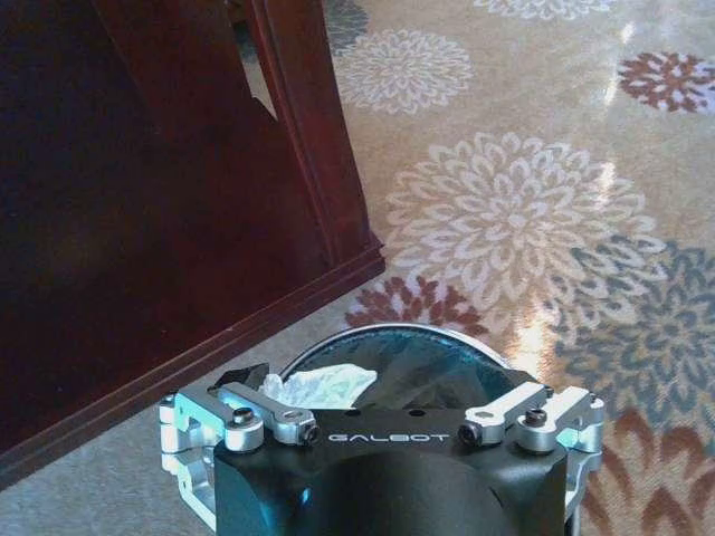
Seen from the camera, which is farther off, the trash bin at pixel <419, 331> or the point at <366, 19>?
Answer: The point at <366, 19>.
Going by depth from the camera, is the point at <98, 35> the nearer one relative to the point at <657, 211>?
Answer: Yes.
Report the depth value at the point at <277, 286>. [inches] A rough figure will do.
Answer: 24 inches.
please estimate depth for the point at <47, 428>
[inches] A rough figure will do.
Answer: 21 inches.
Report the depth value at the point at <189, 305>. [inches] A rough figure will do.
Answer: 24 inches.
